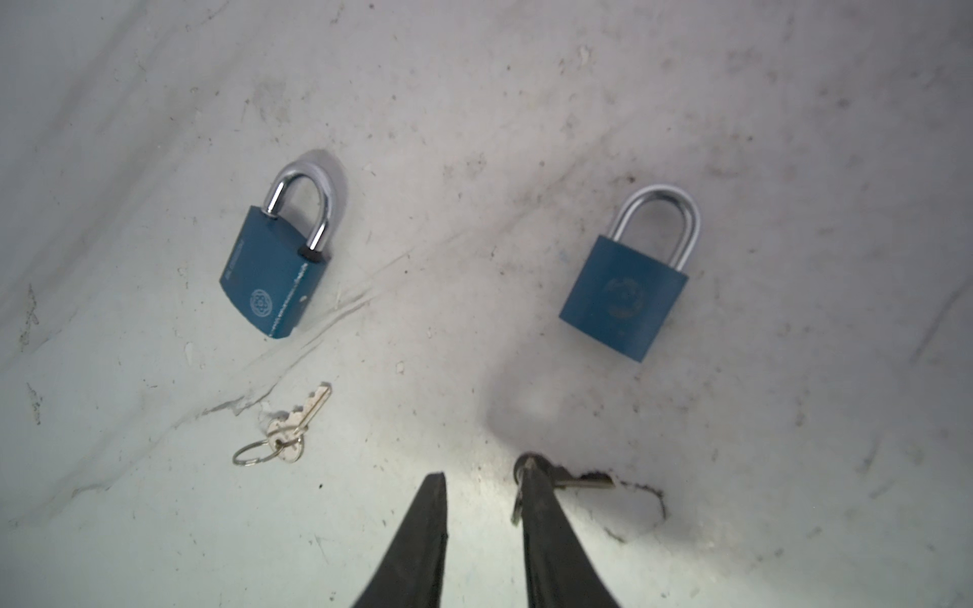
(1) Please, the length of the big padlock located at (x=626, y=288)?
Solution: approximately 4.3cm
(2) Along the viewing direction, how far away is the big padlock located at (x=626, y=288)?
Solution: approximately 8.9cm
